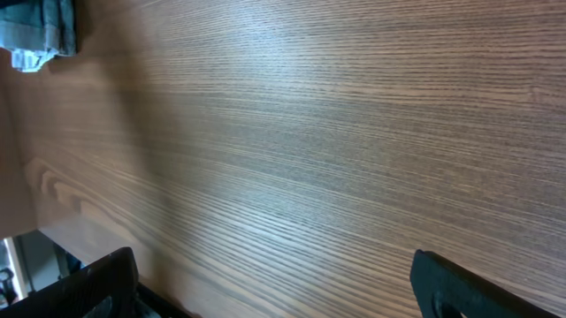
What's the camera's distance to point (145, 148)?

Maybe 41.6 centimeters.

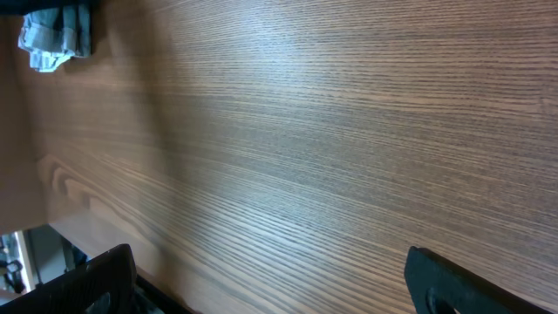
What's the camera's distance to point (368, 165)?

Maybe 24.1 centimeters.

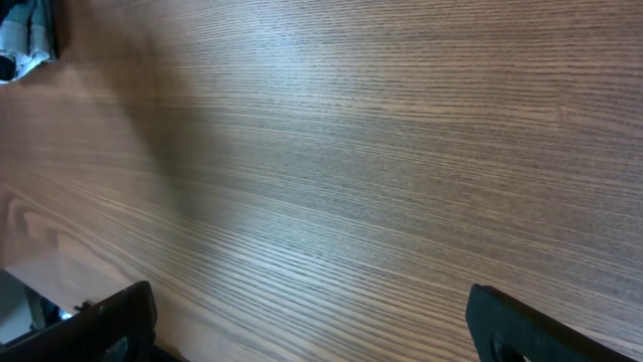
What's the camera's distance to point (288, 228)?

Maybe 30.1 centimeters.

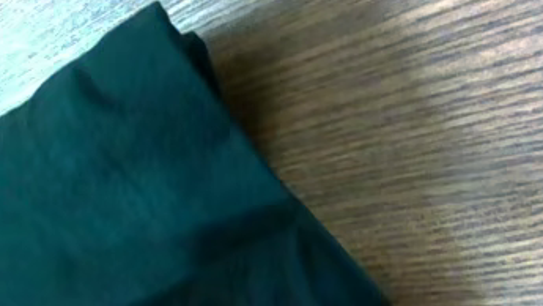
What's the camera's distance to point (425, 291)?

Maybe 13.1 centimeters.

